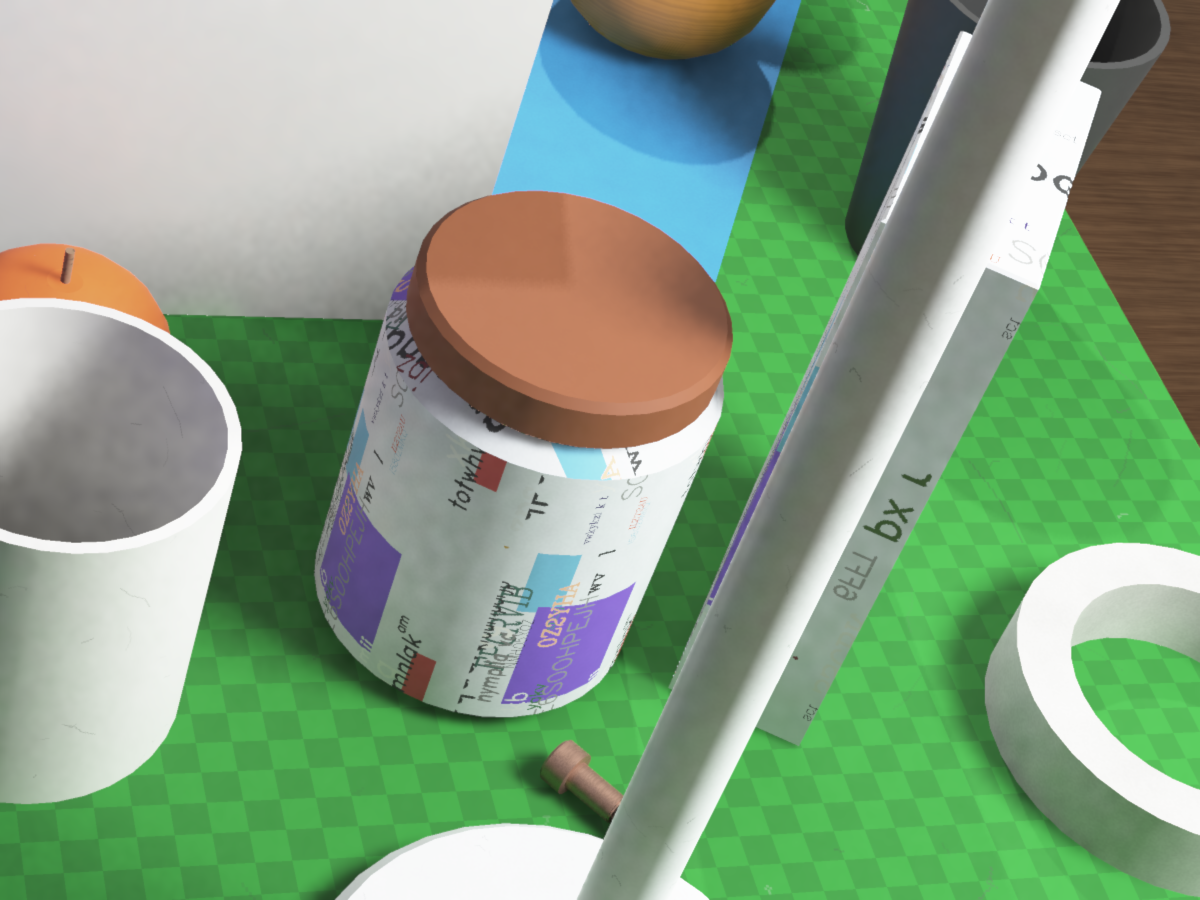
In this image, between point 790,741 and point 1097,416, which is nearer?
point 790,741

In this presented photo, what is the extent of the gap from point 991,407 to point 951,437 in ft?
0.684

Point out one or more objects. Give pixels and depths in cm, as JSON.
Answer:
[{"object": "jar", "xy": [521, 451], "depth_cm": 57.3}]

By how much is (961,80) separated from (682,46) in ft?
1.561

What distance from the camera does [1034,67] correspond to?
0.369 metres

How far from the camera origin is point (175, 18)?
2.101 ft

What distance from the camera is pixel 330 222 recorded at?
705 millimetres

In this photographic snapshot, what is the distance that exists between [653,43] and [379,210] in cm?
17.6

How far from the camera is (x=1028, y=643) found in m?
0.681

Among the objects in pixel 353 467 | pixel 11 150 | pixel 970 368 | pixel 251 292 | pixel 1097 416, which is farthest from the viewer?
pixel 1097 416

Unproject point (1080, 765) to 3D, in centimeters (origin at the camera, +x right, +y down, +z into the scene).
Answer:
(12.7, 8.3, 65.5)

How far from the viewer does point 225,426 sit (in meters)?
0.566

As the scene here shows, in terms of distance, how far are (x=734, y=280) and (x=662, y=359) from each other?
22.2 centimetres

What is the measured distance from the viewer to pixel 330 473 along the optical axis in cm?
68.8

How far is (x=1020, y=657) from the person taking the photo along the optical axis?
2.219ft

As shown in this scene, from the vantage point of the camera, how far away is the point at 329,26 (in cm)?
65.5

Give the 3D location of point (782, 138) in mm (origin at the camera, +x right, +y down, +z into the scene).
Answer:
(63, -108, 863)

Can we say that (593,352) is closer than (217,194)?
Yes
